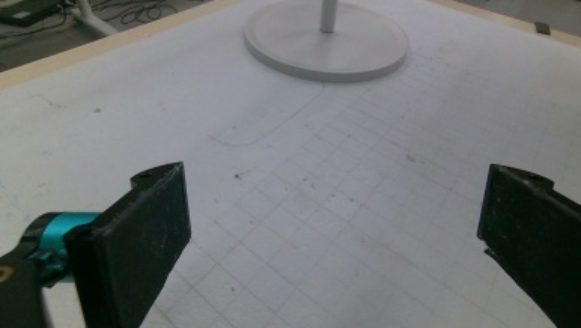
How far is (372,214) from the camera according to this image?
9.23 inches

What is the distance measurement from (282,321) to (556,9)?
9.735 feet

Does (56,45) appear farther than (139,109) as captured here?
Yes

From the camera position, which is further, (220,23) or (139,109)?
(220,23)

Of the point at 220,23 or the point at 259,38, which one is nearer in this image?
the point at 259,38

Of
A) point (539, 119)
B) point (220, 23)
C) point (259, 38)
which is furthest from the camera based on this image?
point (220, 23)

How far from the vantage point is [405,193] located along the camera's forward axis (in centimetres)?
24.9

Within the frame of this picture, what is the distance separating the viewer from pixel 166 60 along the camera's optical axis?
14.41 inches

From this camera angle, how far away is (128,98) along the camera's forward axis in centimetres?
31.6

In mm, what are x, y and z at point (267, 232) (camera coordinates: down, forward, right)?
(46, 221, -15)

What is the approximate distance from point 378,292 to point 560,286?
5.55 inches

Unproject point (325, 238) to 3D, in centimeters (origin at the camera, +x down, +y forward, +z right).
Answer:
(5.0, 21.9, 2.4)

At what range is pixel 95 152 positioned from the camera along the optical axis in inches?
10.40

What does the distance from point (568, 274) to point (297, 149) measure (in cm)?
22.3

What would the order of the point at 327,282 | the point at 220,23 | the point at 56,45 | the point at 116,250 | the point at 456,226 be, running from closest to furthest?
1. the point at 116,250
2. the point at 327,282
3. the point at 456,226
4. the point at 220,23
5. the point at 56,45

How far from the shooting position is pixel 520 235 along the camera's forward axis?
0.075m

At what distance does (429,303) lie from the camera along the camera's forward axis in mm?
192

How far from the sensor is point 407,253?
213 millimetres

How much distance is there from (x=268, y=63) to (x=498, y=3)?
2.568 m

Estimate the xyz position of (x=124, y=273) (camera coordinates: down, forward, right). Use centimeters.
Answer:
(2.2, 6.6, -3.3)

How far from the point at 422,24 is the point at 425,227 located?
0.363m

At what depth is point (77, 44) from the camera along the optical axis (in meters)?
1.561

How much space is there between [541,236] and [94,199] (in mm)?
253
